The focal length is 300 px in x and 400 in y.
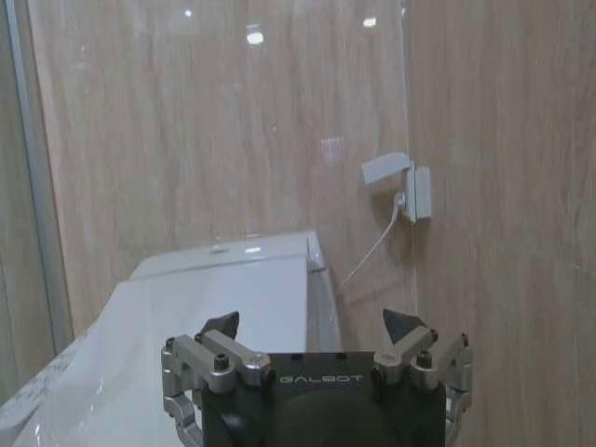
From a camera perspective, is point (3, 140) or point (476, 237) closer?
point (476, 237)

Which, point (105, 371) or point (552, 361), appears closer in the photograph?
point (552, 361)

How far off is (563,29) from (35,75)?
3.909 ft

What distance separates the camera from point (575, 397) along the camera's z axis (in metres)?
0.309

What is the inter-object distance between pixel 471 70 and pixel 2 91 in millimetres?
1128

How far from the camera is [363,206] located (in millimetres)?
840

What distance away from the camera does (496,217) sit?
43.2 centimetres

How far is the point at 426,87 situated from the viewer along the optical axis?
67.7cm

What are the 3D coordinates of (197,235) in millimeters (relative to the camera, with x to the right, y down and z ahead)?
(-298, 20, 865)

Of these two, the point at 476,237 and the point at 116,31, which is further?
the point at 116,31

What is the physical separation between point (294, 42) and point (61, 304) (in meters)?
0.877

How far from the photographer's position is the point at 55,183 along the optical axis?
0.873 metres

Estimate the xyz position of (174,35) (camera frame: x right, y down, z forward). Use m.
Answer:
(-0.361, -0.404, 0.854)

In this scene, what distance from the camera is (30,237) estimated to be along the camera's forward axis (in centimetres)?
83.9

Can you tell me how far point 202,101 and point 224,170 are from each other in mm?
159

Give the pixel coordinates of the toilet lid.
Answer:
[177,327]

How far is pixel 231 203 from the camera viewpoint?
2.831 feet

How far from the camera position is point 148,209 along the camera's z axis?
33.93 inches
